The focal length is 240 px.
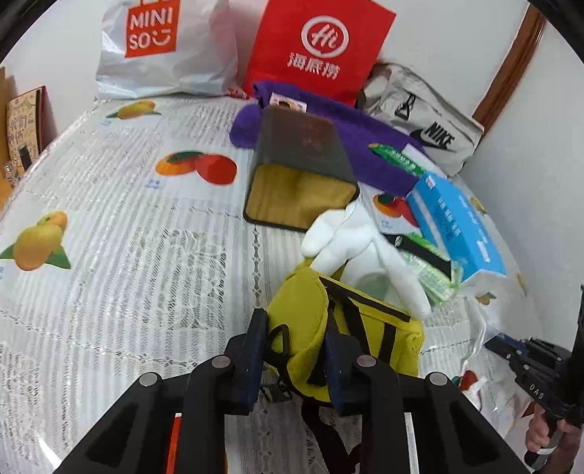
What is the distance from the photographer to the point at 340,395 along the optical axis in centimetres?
6.4

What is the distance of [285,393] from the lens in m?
0.12

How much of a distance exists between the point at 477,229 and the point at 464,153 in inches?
15.14

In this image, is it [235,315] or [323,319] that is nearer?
[323,319]

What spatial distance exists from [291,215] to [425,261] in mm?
124

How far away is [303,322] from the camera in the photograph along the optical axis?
0.338 feet

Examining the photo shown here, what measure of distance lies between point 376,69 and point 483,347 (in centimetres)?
54.2

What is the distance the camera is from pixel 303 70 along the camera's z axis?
369 mm

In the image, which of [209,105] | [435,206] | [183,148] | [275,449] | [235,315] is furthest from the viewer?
[209,105]

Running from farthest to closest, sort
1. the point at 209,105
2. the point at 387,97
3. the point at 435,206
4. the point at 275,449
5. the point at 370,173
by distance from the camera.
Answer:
the point at 387,97, the point at 209,105, the point at 370,173, the point at 435,206, the point at 275,449

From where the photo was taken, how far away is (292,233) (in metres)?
0.20

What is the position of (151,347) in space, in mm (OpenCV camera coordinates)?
(-81, 62, 110)

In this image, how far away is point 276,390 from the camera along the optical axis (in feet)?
0.39

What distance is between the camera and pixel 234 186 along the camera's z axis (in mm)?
218

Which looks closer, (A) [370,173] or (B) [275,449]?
(B) [275,449]

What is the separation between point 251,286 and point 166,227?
0.263 feet

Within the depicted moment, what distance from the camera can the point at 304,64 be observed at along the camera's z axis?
358 millimetres

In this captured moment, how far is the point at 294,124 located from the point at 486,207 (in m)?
0.74

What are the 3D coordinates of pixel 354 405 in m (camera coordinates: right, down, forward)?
(0.020, 0.053, 0.060)

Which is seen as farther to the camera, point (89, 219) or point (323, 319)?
point (89, 219)

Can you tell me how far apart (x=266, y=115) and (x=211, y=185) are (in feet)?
0.28

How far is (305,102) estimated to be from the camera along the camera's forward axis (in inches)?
15.70

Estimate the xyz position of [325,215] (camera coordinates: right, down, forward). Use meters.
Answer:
(0.026, -0.017, 0.185)
